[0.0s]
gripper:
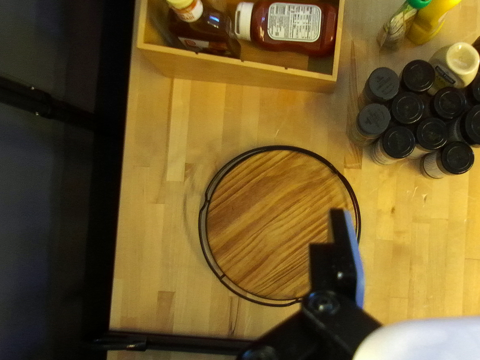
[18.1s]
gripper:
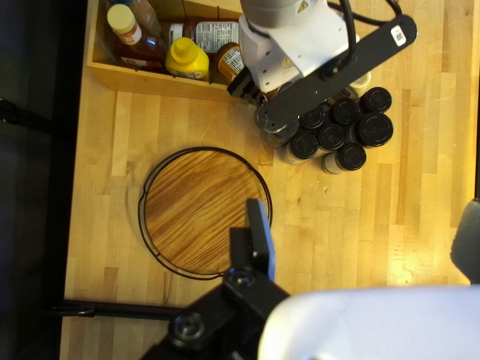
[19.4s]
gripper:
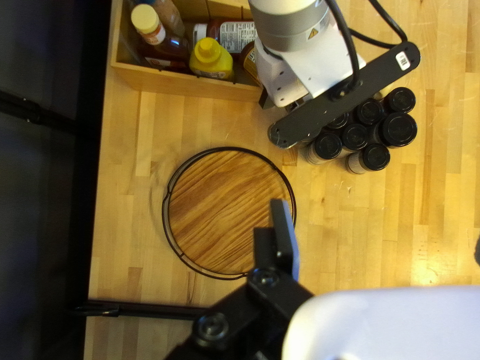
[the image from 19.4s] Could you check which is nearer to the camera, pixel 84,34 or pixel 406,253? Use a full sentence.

In the depth comparison of pixel 84,34 and pixel 406,253, the closer one is pixel 406,253.

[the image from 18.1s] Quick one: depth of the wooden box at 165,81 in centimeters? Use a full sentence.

The depth of the wooden box at 165,81 is 59.0 centimetres.

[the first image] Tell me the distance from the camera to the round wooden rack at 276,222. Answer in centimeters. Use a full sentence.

Along the camera's viewing axis, the round wooden rack at 276,222 is 64.3 centimetres out.

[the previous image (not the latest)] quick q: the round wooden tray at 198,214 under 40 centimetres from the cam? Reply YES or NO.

NO

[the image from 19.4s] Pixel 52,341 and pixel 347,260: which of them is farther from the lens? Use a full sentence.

Of pixel 52,341 and pixel 347,260, the one sitting further away is pixel 52,341.

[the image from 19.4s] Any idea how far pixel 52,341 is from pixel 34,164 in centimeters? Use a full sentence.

The distance separating pixel 52,341 and pixel 34,164 is roughly 41.2 centimetres.

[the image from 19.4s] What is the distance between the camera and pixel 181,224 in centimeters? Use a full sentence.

Pixel 181,224 has a depth from the camera of 64.8 centimetres.

